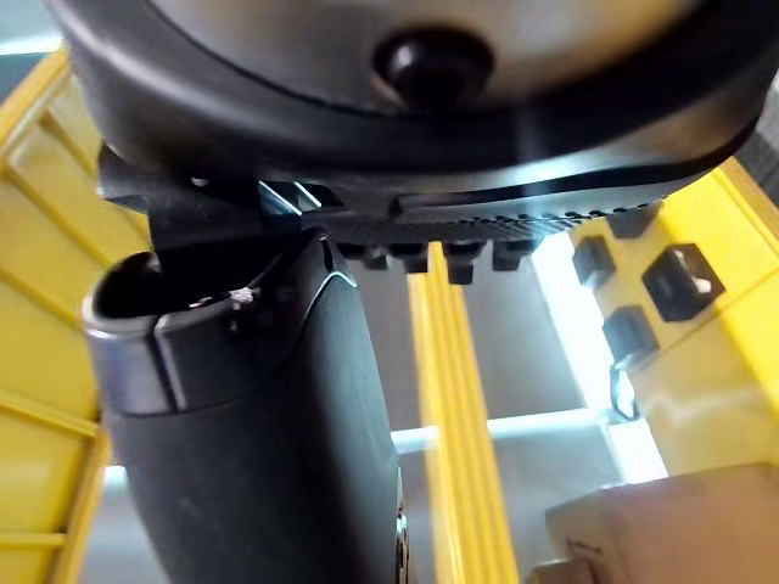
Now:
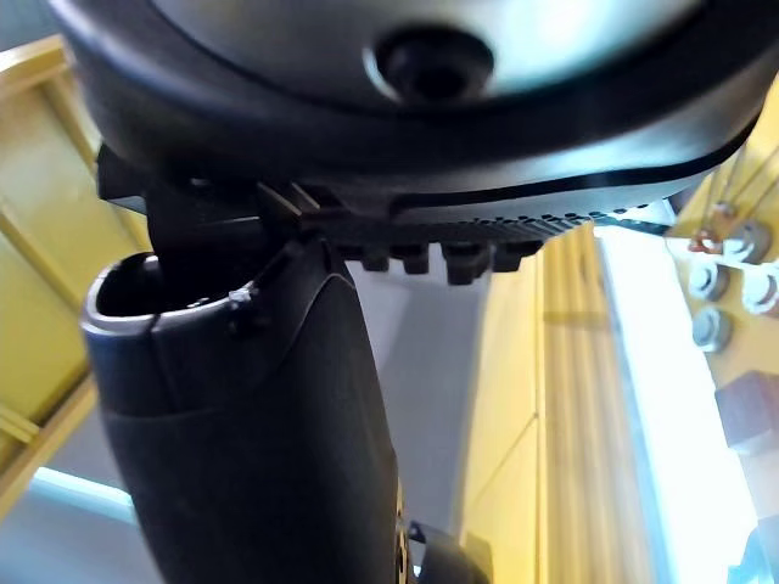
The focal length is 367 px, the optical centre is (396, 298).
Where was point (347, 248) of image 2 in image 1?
on the gripper
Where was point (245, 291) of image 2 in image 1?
on the gripper
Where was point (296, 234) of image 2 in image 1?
on the gripper
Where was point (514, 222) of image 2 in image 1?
on the gripper
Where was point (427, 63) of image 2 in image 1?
on the gripper
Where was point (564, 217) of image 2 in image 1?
on the gripper
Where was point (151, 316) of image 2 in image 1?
on the gripper
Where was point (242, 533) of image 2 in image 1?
on the gripper
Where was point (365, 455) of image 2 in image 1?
on the gripper
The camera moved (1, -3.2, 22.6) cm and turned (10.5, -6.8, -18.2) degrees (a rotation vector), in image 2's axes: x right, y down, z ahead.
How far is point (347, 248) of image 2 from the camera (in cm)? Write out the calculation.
Match in image 1: it moves with the camera, so can't triangulate
Depth ≈ 8.8 cm
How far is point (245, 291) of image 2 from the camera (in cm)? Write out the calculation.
Match in image 1: it moves with the camera, so can't triangulate
Depth ≈ 5.3 cm
